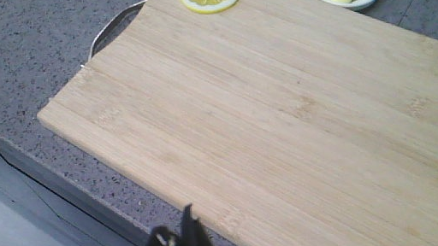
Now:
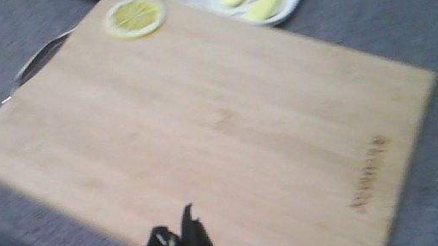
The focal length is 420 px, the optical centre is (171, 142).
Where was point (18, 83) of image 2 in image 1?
[93, 49]
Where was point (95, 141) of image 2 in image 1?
[170, 116]
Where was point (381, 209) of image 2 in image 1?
out of view
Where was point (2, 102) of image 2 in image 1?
[79, 67]
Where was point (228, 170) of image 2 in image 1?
[308, 161]
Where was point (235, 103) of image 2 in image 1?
[320, 90]
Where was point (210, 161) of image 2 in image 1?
[289, 149]
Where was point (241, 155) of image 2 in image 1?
[323, 147]
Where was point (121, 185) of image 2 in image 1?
[195, 165]
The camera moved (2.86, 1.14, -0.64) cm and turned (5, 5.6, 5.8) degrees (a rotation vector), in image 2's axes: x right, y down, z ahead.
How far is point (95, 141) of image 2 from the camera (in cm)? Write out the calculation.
Same point in image 1: (170, 116)
Lens distortion: small
With the camera's turn undone = (170, 116) rotated by (-5, -5.6, -5.8) degrees = (128, 155)
Disparity in x = 128 - 95 = 33 px
Pixels from centre = 128 - 171 = -43 px
Depth = (focal length * move right - pixels from centre * move ahead) / disparity = (420 * 2.86 - (-43) * (-0.64)) / 33 = (1201.2 - 27.52) / 33 = 1173.68 / 33 = 35.6 cm
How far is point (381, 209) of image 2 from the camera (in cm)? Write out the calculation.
Same point in image 1: out of view, so can't triangulate
Depth by eye ≈ 29.6 cm
